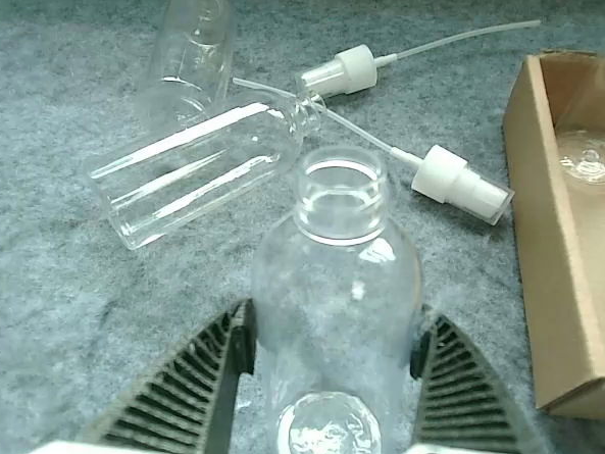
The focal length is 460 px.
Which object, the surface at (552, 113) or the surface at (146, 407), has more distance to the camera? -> surface at (552, 113)
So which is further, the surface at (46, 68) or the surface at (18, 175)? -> surface at (46, 68)
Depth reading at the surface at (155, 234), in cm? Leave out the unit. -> 21.7
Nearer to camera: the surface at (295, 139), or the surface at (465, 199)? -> surface at (465, 199)
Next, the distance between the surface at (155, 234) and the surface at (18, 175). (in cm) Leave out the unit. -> 8.6
